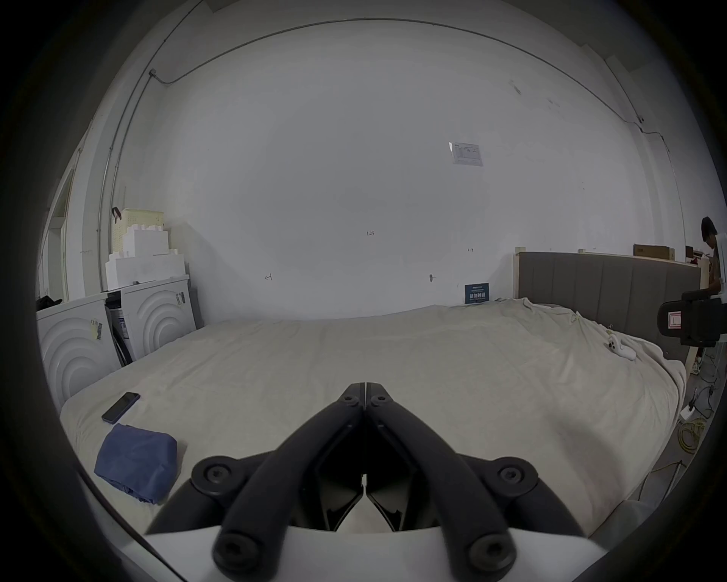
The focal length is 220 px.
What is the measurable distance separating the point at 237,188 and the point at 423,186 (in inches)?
46.61

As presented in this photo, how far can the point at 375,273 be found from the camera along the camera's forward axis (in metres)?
1.232

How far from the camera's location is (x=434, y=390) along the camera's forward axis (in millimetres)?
464

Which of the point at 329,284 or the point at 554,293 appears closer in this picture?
the point at 554,293

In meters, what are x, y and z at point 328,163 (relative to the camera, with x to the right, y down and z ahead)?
(-0.214, -0.767, 1.130)

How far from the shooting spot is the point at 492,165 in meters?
1.102

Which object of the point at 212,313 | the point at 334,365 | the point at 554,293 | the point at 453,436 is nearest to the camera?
the point at 453,436

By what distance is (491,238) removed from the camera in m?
1.188

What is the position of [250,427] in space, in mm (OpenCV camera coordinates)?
(-240, 289, 354)

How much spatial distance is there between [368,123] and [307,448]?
150.4cm

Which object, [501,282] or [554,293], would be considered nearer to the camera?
[554,293]

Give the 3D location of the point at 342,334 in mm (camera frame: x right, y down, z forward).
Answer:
(-91, 182, 905)

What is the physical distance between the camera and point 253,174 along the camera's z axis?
1.136 metres

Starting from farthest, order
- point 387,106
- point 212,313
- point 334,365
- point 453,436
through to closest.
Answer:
point 212,313 > point 387,106 > point 334,365 > point 453,436

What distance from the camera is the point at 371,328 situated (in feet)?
3.145

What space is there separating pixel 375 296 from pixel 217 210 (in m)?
1.217

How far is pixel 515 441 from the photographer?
260 mm

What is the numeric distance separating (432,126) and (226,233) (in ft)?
4.973

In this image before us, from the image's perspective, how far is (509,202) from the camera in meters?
1.143

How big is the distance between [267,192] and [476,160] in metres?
1.351

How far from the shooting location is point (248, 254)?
1221mm

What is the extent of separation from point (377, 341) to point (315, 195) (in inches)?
35.51

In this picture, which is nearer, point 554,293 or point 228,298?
point 554,293
